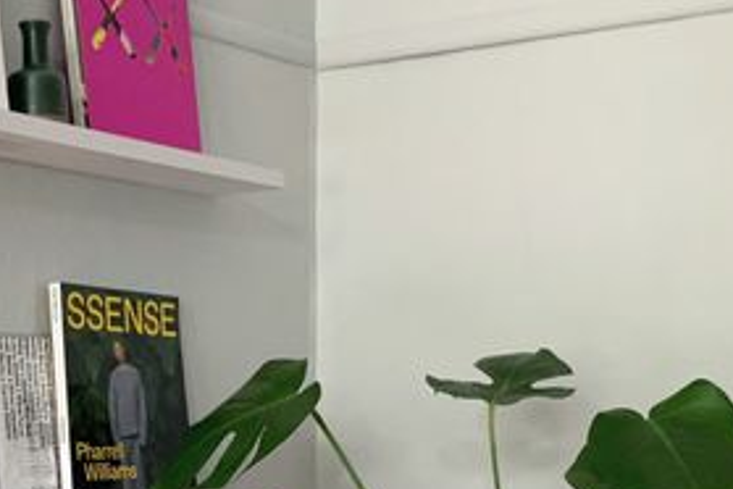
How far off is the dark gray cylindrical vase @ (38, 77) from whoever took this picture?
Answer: 225 cm
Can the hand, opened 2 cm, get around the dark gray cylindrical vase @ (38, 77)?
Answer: no
